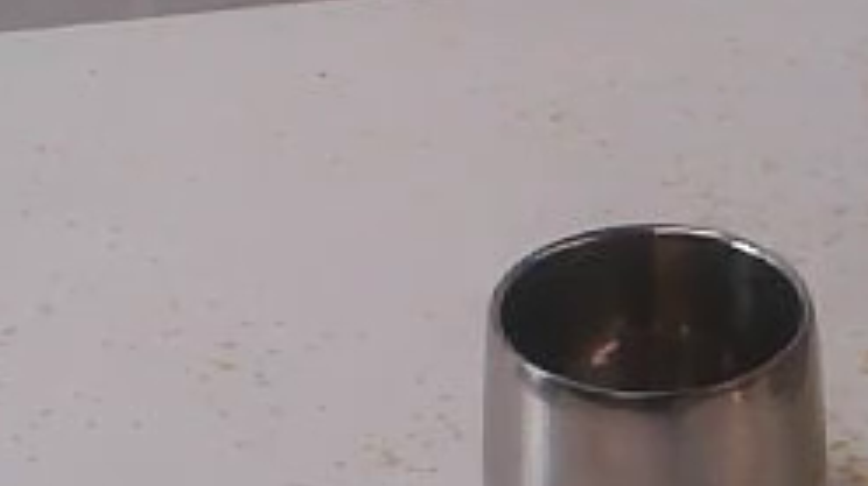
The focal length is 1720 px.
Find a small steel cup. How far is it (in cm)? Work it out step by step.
Position in the image: (656, 365)
Opposite edges: (484, 442), (824, 442)
Apparent span = 824 - 484 = 340 px
Actual span ≈ 7.0 cm
Depth = focal length * actual span / apparent span = 1720 * 7.0 / 340 = 35.4 cm
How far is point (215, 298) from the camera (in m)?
0.516
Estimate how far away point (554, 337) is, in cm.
38.1
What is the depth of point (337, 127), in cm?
61.8
